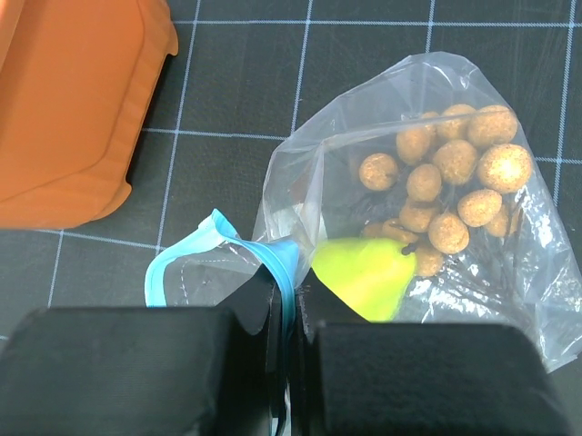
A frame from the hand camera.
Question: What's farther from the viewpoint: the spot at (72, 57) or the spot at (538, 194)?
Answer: The spot at (538, 194)

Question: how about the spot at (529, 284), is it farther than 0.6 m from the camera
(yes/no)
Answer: No

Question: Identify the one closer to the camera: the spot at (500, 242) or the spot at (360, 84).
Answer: The spot at (500, 242)

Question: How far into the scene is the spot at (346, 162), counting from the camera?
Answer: 0.291 m

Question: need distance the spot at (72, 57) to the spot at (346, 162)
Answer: 0.201 m

